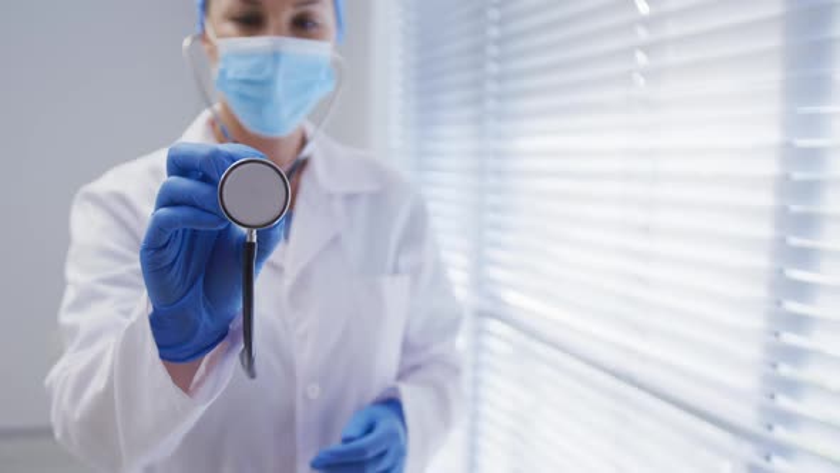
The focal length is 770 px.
How wide is the blue nitrile glove near <197, 252> from the gripper's point of view? A rough figure will do. Write numbers in words.
Answer:
ninety-nine millimetres
So how far away from us is the blue surgical face mask in this picture? A rough figure will do. Write numbers in words.
Answer:
seven hundred ninety-seven millimetres
Between the lab coat collar and the blue nitrile glove near <197, 252>, which is at greater depth?
Answer:
the lab coat collar
